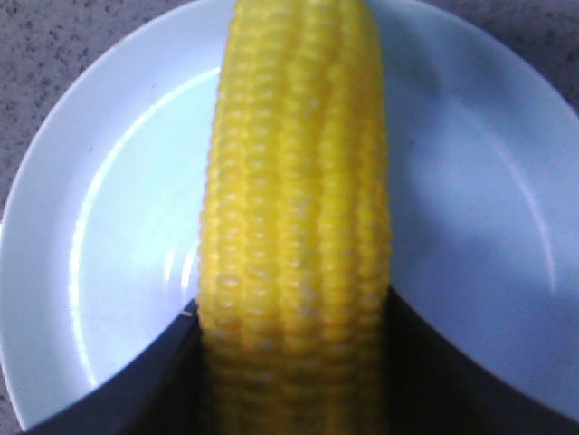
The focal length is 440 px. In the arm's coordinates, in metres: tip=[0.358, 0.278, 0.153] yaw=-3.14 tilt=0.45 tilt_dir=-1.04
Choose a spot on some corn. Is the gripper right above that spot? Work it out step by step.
Corn: at (294, 248)
Going straight down, the gripper lands at: (298, 329)
Offset right in the image ~ 0.006 m
Offset up in the image ~ 0.023 m
Image right, in the arm's axes = (cos(yaw), sin(yaw)) = (cos(-3.14), sin(-3.14)) = (-1.000, -0.002)
Image up, in the arm's axes = (-sin(yaw), cos(yaw)) = (0.002, -1.000)
Move = offset right * image right + offset up * image up = 0.006 * (-1.000, -0.002) + 0.023 * (0.002, -1.000) = (-0.006, -0.023) m
Target = tip + move = (0.358, 0.278) + (-0.006, -0.023) = (0.352, 0.255) m
Distance to move = sqrt((-0.006)**2 + (-0.023)**2) = 0.024 m
Lined up (within 0.02 m)? 0.024 >= 0.02, so no
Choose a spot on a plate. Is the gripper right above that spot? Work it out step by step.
Plate: at (99, 258)
Going straight down, the gripper lands at: (298, 329)
Offset right in the image ~ -0.075 m
Offset up in the image ~ 0.017 m
Image right, in the arm's axes = (cos(yaw), sin(yaw)) = (cos(-3.14), sin(-3.14)) = (-1.000, -0.002)
Image up, in the arm's axes = (-sin(yaw), cos(yaw)) = (0.002, -1.000)
Move = offset right * image right + offset up * image up = -0.075 * (-1.000, -0.002) + 0.017 * (0.002, -1.000) = (0.075, -0.017) m
Target = tip + move = (0.358, 0.278) + (0.075, -0.017) = (0.433, 0.261) m
Distance to move = sqrt(0.075**2 + (-0.017)**2) = 0.077 m
Lined up (within 0.02 m)? 0.077 >= 0.02, so no
